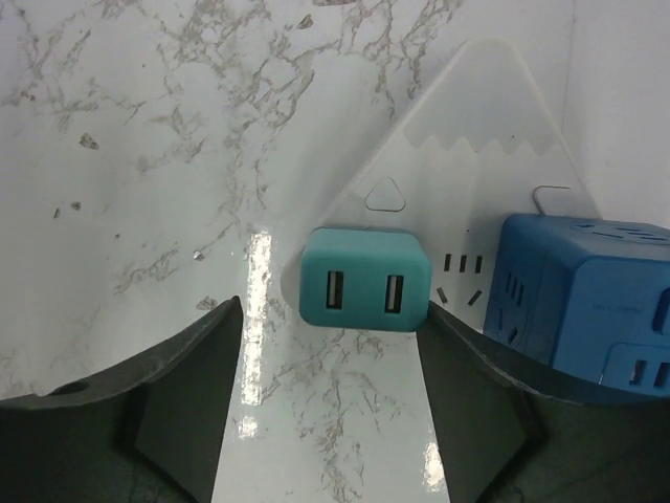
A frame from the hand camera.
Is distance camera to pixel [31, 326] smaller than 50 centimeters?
Yes.
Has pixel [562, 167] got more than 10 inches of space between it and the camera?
No.
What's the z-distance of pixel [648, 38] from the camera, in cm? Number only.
19.2
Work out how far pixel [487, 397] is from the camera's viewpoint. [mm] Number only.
82
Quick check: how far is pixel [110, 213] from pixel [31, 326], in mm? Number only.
74
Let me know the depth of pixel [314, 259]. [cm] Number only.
13.5
